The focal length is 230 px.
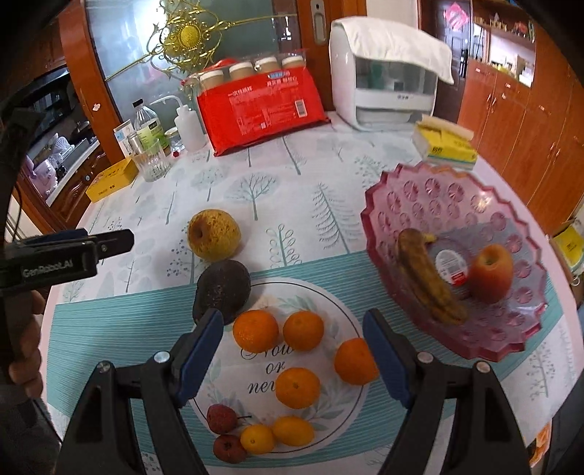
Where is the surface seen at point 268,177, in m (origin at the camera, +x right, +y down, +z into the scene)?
(-0.044, -0.135, 0.388)

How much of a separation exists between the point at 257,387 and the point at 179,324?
125 mm

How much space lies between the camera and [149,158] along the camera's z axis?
411 mm

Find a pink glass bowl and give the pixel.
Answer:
(453,197)

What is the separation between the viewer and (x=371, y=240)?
20.1 centimetres

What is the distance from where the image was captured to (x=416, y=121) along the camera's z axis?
1.471 feet

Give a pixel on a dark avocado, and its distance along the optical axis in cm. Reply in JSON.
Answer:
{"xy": [223, 289], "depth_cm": 21.4}

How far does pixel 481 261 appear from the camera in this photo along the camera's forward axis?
0.620 feet

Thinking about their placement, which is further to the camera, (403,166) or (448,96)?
(448,96)

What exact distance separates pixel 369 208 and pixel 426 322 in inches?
5.17

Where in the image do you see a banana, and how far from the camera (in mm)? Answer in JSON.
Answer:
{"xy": [425, 277], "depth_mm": 177}

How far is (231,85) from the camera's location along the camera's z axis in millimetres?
365

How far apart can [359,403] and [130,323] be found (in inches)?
12.09

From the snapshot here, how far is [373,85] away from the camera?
36.8 centimetres

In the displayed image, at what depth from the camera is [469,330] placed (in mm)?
160

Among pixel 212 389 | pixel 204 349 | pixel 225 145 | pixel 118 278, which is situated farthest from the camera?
pixel 225 145

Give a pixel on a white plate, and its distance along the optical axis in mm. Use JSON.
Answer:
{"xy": [329, 303], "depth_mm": 241}

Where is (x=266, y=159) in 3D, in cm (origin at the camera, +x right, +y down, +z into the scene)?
(-5.3, -18.6, 42.6)

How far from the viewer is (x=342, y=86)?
40.8 cm

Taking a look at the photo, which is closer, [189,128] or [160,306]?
[160,306]

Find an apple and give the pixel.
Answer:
[491,273]

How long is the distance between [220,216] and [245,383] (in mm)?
195
